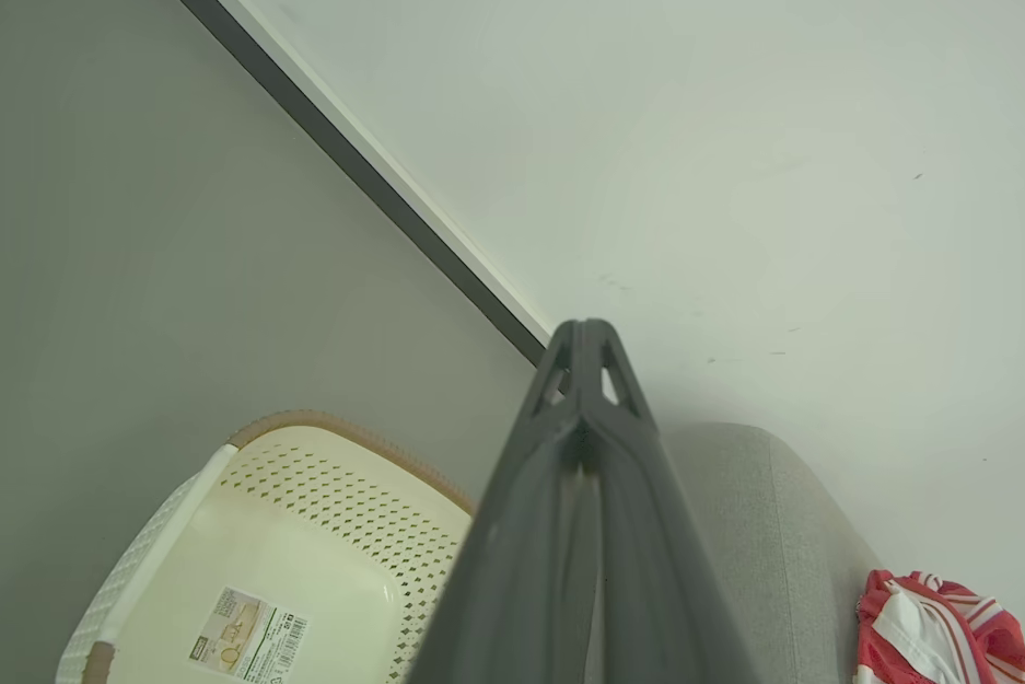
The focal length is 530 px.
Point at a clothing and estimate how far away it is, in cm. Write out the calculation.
Location: (935, 630)
Endpoints: (858, 629), (1021, 629)
Apparent span = 1021 - 858 = 163 px
Actual span ≈ 15.6 cm
Depth = focal length · actual span / apparent span = 530 · 15.6 / 163 = 50.7 cm
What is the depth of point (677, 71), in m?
0.548
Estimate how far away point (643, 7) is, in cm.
51.5
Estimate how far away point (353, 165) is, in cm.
67.2
